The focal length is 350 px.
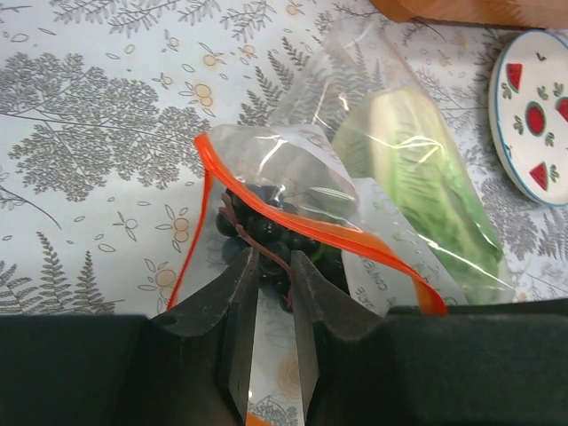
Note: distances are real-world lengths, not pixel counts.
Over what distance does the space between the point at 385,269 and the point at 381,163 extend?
8.4 cm

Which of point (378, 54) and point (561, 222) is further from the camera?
point (561, 222)

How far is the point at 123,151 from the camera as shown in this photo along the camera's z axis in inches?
8.75

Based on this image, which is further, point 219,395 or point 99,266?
point 99,266

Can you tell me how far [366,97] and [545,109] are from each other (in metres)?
0.328

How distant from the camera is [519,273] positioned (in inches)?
15.46

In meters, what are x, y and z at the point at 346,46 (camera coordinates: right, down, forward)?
(0.061, -0.149, 0.303)

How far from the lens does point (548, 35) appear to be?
40.6 centimetres

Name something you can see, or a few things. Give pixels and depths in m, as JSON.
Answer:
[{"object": "zip-top bag", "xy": [284, 169], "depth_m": 0.141}]

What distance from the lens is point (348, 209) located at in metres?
0.147

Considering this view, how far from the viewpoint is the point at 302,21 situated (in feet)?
0.936

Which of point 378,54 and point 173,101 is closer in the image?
point 173,101

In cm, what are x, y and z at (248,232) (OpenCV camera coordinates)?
(-1.6, 0.9, 20.0)

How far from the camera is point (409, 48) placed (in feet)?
1.104

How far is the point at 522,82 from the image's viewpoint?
1.316ft

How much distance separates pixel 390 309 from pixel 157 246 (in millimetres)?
149

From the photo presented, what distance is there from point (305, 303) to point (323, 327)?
2.1 cm

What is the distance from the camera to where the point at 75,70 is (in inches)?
8.38
